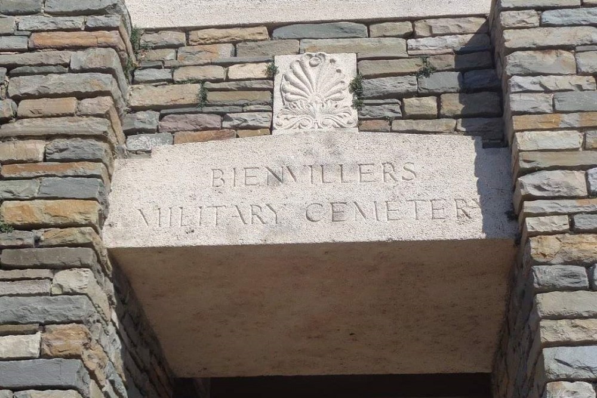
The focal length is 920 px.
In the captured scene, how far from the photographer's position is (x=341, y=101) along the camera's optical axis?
482 cm

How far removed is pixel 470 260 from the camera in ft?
14.3

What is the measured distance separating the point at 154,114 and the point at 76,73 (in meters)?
0.45

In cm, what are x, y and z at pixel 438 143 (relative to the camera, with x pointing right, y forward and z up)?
(69, 451, 27)

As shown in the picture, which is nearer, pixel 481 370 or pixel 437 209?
pixel 437 209

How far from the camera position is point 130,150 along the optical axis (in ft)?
15.5

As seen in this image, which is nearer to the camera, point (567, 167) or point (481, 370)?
point (567, 167)

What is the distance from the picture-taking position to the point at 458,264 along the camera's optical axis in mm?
4387

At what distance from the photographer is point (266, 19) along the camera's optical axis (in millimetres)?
5172

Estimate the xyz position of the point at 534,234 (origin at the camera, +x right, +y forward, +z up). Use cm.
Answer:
(103, 400, -16)

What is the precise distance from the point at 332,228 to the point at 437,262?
540 millimetres

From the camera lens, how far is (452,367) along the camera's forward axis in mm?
5176

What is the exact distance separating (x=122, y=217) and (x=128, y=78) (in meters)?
0.95

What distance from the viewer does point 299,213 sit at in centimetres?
433

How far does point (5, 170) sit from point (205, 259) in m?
1.04

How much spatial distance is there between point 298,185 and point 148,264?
2.67ft

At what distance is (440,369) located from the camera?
5.20 meters

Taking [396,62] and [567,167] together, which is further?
[396,62]

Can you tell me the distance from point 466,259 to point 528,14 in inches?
52.6

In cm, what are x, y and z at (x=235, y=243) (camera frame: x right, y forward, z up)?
(-29, 425, -20)

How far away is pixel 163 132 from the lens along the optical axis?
4809mm
